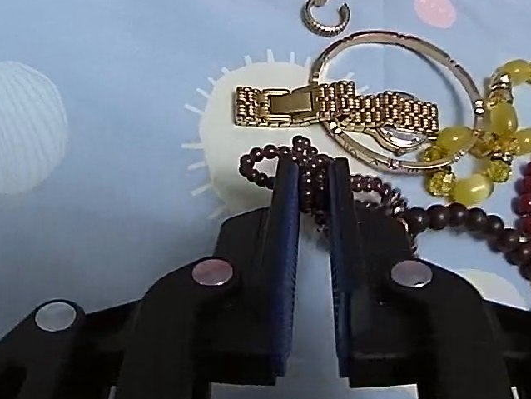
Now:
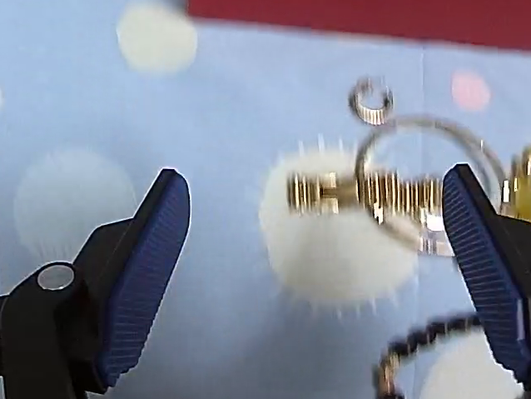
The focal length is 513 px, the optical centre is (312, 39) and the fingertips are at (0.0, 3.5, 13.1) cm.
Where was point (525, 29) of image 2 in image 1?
out of view
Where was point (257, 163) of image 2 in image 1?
[198, 75]
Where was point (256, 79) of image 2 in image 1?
out of view
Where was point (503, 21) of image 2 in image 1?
out of view
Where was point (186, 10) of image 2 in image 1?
out of view
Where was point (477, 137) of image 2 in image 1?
[444, 54]
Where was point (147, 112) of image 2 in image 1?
[81, 24]
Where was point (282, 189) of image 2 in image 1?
[227, 104]
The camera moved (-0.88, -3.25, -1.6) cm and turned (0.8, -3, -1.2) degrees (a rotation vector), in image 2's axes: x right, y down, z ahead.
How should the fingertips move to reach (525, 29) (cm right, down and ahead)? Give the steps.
Same point in image 1: out of view, so can't triangulate
Depth ~ 22.6 cm
Right of the camera ~ 10.0 cm
Down from the camera ~ -0.5 cm
From the fingertips = (right, down, depth) - fingertips = (10.0, -0.5, 22.6) - (0.0, 3.5, 13.1) = (10.0, -4.0, 9.5) cm
If I closed now, would that point be between the fingertips? no
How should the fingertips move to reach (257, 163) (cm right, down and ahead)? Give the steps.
Same point in image 1: (198, 75)
Lens distortion: small
Without the rotation = (198, 75) rotated by (-0.8, 3, 1.2) degrees = (225, 80)
Disparity in y = 80 - 163 = -83 px
Pixels from centre = 80 - 39 = 41 px
Depth = (focal length * move down - pixels from centre * move ahead) / disparity = (513 * (-3.25) - 41 * (-1.6)) / (-83) = (-1667.25 - (-65.6)) / (-83) = -1601.65 / (-83) = 19.3 cm
Right of the camera = (x - centre x) * depth / focal length = (257 - 312) * 19.3 / 513 = -2.1 cm
Down from the camera = (y - centre y) * depth / focal length = (163 - 39) * 19.3 / 513 = 4.7 cm
From the fingertips = (right, down, depth) - fingertips = (-2.1, 4.7, 19.3) - (0.0, 3.5, 13.1) = (-2.1, 1.2, 6.2) cm
If I closed now, would that point be between the fingertips? no
